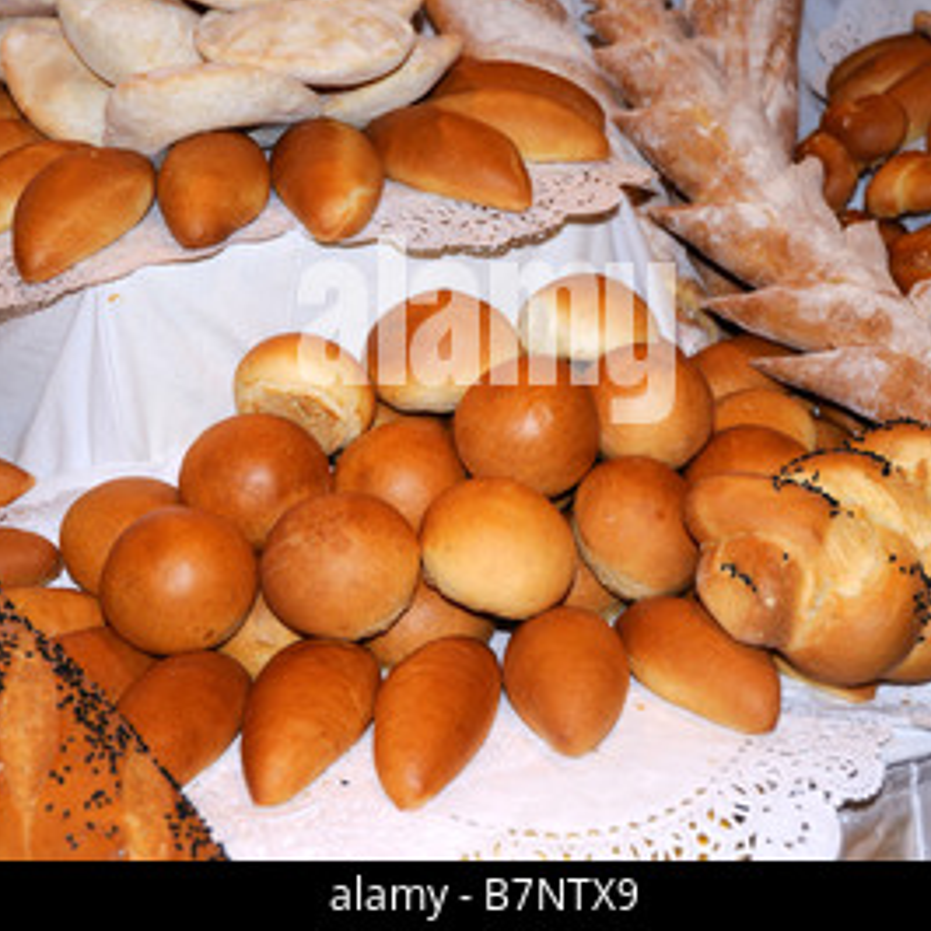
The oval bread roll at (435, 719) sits 0.825 m from the camera.
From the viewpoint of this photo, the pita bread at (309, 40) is 0.996 m away.
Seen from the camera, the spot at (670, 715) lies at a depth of 0.863 m.
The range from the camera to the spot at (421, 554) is 0.885 m.
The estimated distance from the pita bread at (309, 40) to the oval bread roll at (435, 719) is 0.381 m.
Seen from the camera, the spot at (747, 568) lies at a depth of 0.844 m.
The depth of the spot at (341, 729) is 0.834 m.
